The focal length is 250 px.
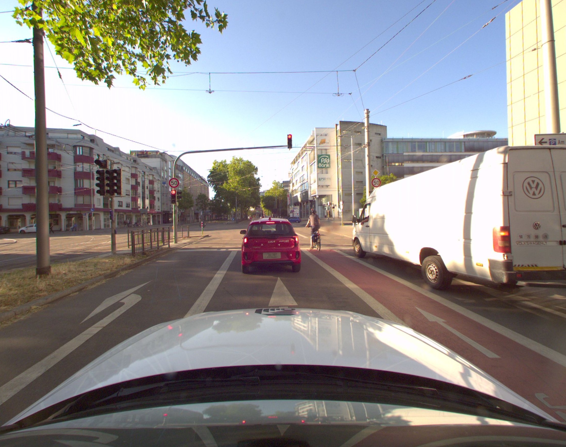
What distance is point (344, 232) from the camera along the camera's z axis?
20.6 m

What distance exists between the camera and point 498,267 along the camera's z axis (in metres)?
3.97

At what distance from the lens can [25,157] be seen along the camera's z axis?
3713 centimetres

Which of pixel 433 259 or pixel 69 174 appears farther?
pixel 69 174

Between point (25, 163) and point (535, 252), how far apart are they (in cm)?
5886

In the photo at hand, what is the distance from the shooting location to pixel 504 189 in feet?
13.1

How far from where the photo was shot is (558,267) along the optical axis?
3.98m

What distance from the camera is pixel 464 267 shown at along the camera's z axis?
180 inches

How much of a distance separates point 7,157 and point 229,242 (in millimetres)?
49328

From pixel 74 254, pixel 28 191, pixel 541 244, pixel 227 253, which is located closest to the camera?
pixel 541 244

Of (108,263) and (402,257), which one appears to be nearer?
(402,257)

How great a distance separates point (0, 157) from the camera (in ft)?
123

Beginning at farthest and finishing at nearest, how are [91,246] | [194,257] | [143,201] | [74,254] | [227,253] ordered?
[143,201] > [91,246] > [74,254] > [227,253] > [194,257]

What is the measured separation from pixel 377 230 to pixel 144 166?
77.6 metres

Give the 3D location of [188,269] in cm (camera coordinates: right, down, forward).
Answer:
(-283, 133, 722)

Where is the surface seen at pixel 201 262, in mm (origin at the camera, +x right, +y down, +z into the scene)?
(-2759, 1279, 8238)

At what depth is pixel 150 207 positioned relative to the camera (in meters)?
68.3

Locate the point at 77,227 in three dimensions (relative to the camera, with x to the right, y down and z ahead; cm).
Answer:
(-3832, 72, 4415)

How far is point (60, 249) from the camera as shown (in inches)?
536

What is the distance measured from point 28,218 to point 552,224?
2285 inches

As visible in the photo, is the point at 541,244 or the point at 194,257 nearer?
the point at 541,244

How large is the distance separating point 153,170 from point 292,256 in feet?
272

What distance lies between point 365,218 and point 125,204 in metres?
60.6
